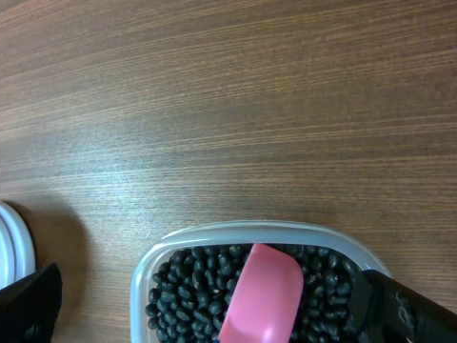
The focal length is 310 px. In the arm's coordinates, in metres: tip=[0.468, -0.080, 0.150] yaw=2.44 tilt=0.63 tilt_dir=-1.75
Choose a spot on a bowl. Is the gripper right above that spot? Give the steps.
Bowl: at (247, 232)
Spot straight below the gripper: (266, 246)
Error right in the picture: about -0.011 m
Error up in the picture: about 0.008 m
Picture right, in the arm's axes = (cos(yaw), sin(yaw)) = (cos(2.44), sin(2.44)) = (-0.764, 0.645)
Picture up, in the arm's axes = (-sin(yaw), cos(yaw)) = (-0.645, -0.764)
Move = error right * picture right + error up * picture up = -0.011 * (-0.764, 0.645) + 0.008 * (-0.645, -0.764) = (0.003, -0.013) m
Target = tip + move = (0.468, -0.080) + (0.003, -0.013) = (0.471, -0.093) m
Length of the move = sqrt(0.003^2 + (-0.013)^2) = 0.013 m
Lined up (within 0.02 m)? 0.013 < 0.02, so yes
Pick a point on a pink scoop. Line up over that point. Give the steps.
Pink scoop: at (264, 306)
Spot straight below the gripper: (266, 246)
Error right in the picture: about 0.001 m
Error up in the picture: about -0.031 m
Picture right, in the arm's axes = (cos(yaw), sin(yaw)) = (cos(2.44), sin(2.44)) = (-0.764, 0.645)
Picture up, in the arm's axes = (-sin(yaw), cos(yaw)) = (-0.645, -0.764)
Move = error right * picture right + error up * picture up = 0.001 * (-0.764, 0.645) + (-0.031) * (-0.645, -0.764) = (0.019, 0.024) m
Target = tip + move = (0.468, -0.080) + (0.019, 0.024) = (0.487, -0.056) m
Length of the move = sqrt(0.019^2 + 0.024^2) = 0.031 m
Lined up before moving (within 0.02 m)? 0.031 >= 0.02, so no
